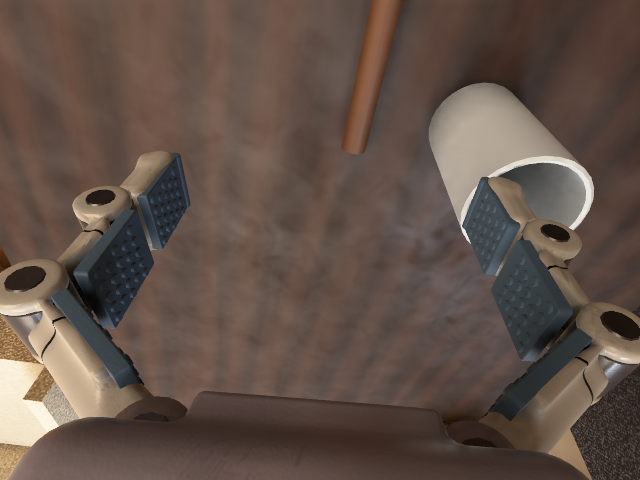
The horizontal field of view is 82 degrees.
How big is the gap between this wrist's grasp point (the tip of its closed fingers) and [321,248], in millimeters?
175

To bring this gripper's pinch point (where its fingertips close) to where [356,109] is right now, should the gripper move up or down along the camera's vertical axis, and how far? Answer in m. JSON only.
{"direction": "up", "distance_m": 0.058}

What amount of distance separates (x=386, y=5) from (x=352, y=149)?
0.079 meters

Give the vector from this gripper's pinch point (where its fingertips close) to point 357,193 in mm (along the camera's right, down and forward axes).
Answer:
(25, -15, 135)

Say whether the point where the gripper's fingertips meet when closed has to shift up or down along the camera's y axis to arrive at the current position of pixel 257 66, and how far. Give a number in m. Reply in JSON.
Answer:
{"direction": "up", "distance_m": 0.084}

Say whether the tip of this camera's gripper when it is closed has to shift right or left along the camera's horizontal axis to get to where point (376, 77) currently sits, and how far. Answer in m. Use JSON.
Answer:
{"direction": "right", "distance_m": 0.028}

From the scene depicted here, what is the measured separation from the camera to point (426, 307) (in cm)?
35.5

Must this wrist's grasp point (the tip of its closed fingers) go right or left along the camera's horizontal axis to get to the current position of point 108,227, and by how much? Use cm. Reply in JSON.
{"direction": "left", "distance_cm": 6.0}

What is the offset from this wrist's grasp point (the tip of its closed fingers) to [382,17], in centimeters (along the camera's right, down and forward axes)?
(2.8, -9.3, 4.7)

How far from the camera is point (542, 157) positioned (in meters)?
0.151

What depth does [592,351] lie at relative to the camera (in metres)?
0.078

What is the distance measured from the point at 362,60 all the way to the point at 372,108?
0.089 ft

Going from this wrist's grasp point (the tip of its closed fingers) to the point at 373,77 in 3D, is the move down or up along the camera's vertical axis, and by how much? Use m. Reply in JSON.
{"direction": "up", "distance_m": 0.071}

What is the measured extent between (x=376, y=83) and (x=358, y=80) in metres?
0.010

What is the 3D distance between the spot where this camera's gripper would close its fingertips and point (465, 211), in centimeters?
7.1

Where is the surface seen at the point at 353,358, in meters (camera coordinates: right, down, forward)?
(0.038, 0.134, 0.419)

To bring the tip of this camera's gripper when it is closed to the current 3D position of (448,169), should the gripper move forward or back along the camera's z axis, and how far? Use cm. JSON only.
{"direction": "forward", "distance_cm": 5.5}

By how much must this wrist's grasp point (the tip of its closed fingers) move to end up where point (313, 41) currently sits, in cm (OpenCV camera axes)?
(-0.7, -9.3, 7.1)

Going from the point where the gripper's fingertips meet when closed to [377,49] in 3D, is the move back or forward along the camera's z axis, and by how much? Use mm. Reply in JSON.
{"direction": "forward", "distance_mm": 57}

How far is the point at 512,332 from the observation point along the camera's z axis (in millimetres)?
105
